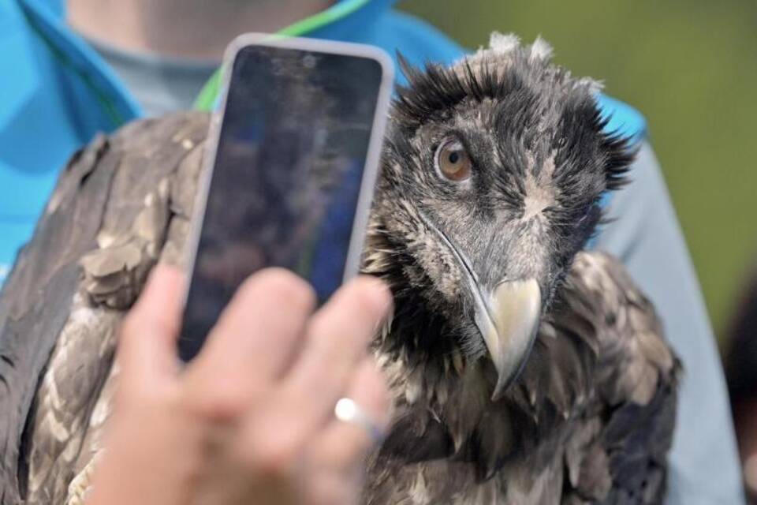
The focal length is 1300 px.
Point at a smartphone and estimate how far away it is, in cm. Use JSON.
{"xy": [285, 169], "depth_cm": 49.1}
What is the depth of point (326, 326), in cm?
43.9
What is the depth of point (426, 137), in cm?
71.6
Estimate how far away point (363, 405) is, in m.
0.439
